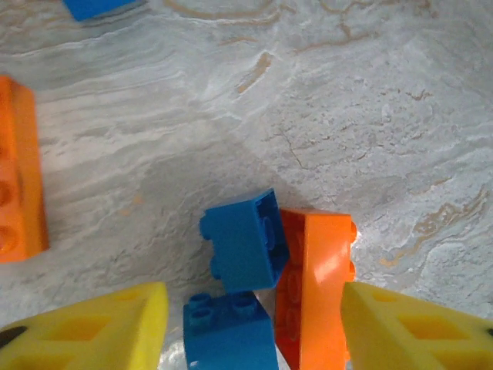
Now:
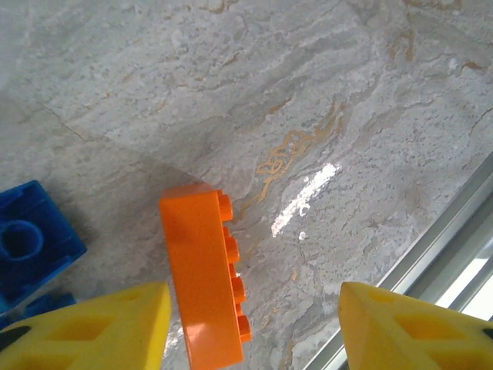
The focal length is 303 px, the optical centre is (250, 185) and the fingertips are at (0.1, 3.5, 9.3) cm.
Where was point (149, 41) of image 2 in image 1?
[367, 107]
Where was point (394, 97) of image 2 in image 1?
out of view
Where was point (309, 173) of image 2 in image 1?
[451, 241]
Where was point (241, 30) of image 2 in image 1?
[429, 116]
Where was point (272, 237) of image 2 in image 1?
[412, 287]
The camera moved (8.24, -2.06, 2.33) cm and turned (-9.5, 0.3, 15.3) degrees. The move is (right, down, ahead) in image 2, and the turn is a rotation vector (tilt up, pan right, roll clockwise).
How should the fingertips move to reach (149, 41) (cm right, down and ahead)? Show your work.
Match in image 1: (367, 107)
Lens distortion: small
With the camera's turn undone = (367, 107) rotated by (9.5, -0.3, -15.3) degrees = (340, 21)
Parallax in x = 340 - 149 = 191 px
Pixels from centre = 340 - 250 = 90 px
Depth = (focal length * move right - pixels from centre * move ahead) / parallax = (303 * 8.24 - 90 * 2.33) / 191 = (2496.72 - 209.7) / 191 = 2287.02 / 191 = 12.0 cm
Right of the camera = (x - centre x) * depth / focal length = (149 - 250) * 12.0 / 303 = -4.0 cm
Down from the camera = (y - centre y) * depth / focal length = (41 - 185) * 12.0 / 303 = -5.7 cm
Offset = (right, down, depth) - fingertips = (-4.0, -5.7, 12.0) - (0.1, 3.5, 9.3) = (-4.1, -9.2, 2.7) cm
Would the fingertips close on that exact spot? no
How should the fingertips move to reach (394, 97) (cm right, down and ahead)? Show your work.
Match in image 1: out of view, so can't triangulate
Depth by eye ~ 14.7 cm
Right of the camera = (x - centre x) * depth / focal length = (394 - 250) * 14.7 / 303 = 7.0 cm
Down from the camera = (y - centre y) * depth / focal length = (97 - 185) * 14.7 / 303 = -4.3 cm
Offset = (right, down, depth) - fingertips = (7.0, -4.3, 14.7) - (0.1, 3.5, 9.3) = (6.9, -7.8, 5.4) cm
Would the fingertips close on that exact spot? no
